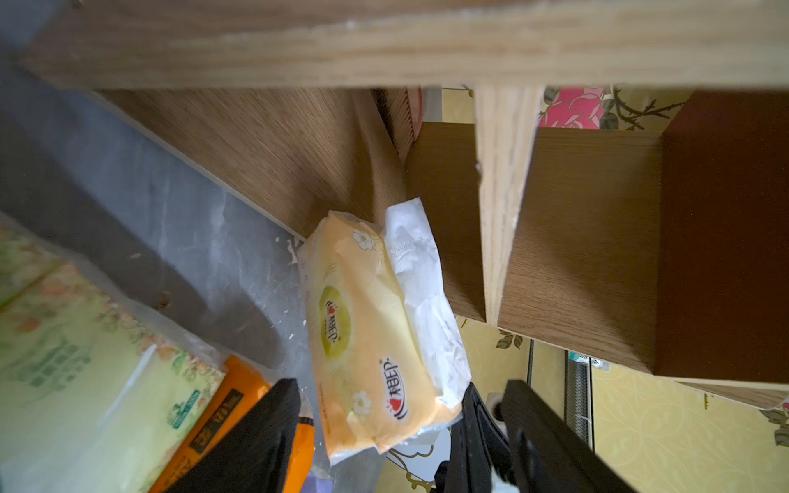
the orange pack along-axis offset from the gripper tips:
36 mm
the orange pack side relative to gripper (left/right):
left
